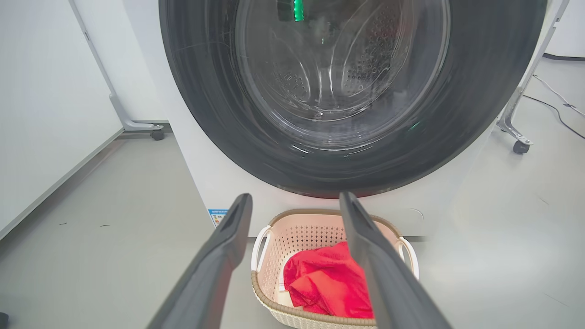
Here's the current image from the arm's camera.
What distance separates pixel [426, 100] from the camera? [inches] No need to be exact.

Maybe 13 inches.

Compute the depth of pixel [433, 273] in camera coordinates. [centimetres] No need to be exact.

It's 53 centimetres away.

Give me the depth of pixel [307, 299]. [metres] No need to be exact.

Estimated at 0.43 metres.

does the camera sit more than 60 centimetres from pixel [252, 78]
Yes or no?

No

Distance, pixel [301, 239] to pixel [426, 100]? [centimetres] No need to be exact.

Best guess: 40 centimetres.

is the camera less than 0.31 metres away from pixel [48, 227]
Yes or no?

No

